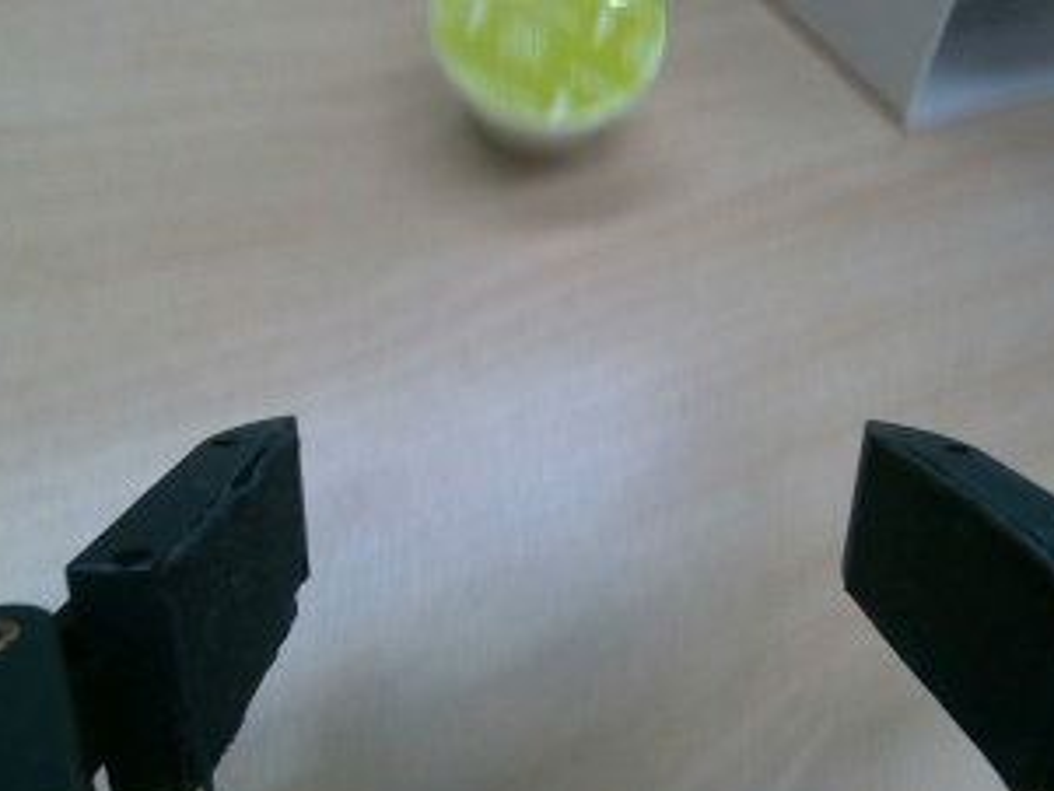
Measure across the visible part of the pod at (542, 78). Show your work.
Physical span ≈ 4.5 cm
Edges: (446, 78), (653, 78)
Span in pixels = 653 − 446 = 207 px
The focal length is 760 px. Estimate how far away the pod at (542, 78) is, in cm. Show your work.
Distance from the camera = focal length × physical span ÷ span in pixels = 760 × 4.5 ÷ 207 = 16.5 cm
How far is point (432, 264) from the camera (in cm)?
17.1
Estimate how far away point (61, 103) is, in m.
0.188
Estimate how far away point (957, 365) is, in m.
0.171
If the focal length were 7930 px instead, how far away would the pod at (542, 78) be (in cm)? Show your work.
Distance from the camera = focal length × physical span ÷ span in pixels = 7930 × 4.5 ÷ 207 = 172.4 cm
